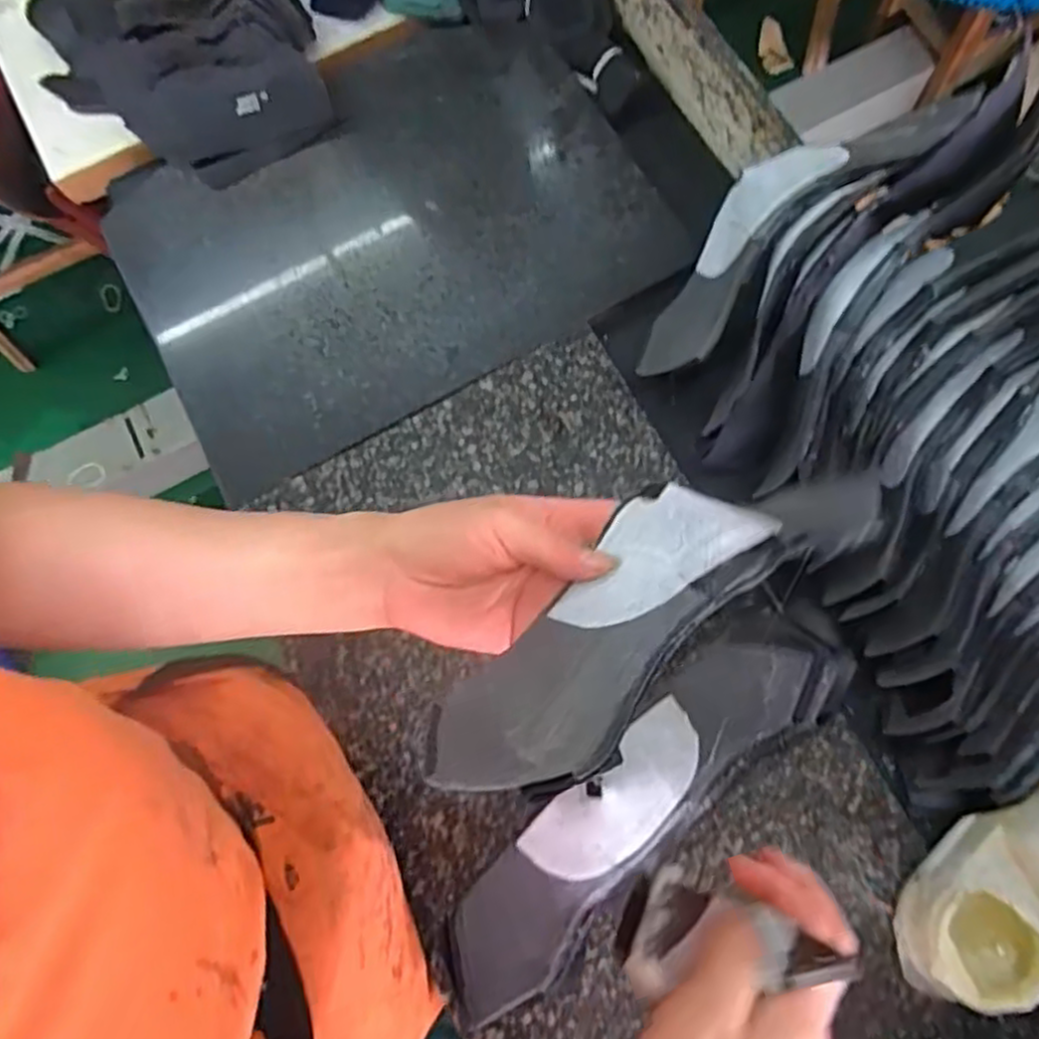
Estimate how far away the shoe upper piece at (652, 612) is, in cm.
33.7
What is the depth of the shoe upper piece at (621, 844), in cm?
50.8
